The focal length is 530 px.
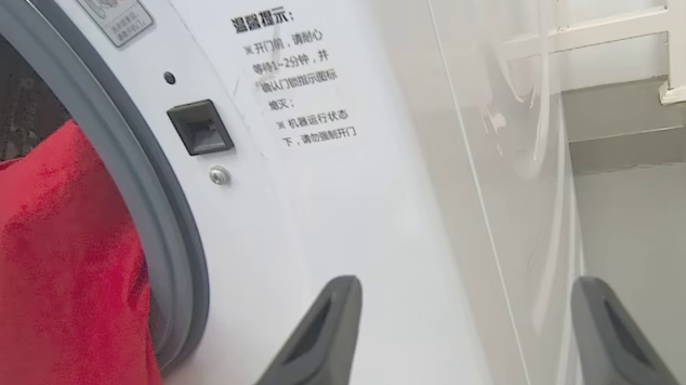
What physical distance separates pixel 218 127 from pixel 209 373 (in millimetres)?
178

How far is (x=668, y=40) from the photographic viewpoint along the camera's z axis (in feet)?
2.714

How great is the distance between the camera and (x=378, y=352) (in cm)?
24.2

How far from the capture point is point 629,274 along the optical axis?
0.692 meters

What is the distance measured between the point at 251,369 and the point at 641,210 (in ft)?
2.398

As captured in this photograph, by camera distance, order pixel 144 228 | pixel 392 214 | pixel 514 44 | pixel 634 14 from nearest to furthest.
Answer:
pixel 392 214
pixel 144 228
pixel 514 44
pixel 634 14

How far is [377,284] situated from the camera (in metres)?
0.220

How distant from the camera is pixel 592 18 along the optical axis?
2.877 feet

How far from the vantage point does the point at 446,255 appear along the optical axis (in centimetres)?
20.2

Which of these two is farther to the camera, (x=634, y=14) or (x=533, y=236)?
(x=634, y=14)

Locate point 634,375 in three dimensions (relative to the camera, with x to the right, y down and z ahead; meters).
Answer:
(0.039, 0.025, 0.065)

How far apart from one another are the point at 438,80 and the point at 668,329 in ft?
1.873

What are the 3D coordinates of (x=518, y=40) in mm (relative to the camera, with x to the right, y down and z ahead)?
(124, -107, 360)

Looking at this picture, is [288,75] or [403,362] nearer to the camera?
[288,75]

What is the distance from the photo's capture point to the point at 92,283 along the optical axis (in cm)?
32.1

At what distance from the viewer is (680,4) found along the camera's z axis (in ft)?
2.574

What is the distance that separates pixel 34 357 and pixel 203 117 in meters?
0.184

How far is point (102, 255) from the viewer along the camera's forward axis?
32.2 cm

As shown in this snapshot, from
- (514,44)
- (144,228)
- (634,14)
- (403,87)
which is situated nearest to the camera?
(403,87)

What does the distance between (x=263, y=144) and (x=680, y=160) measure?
88.8 centimetres

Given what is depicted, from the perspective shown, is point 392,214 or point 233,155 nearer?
point 392,214

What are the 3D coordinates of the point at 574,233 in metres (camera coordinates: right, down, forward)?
(0.256, 0.046, 0.553)

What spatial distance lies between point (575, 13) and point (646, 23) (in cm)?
12.3
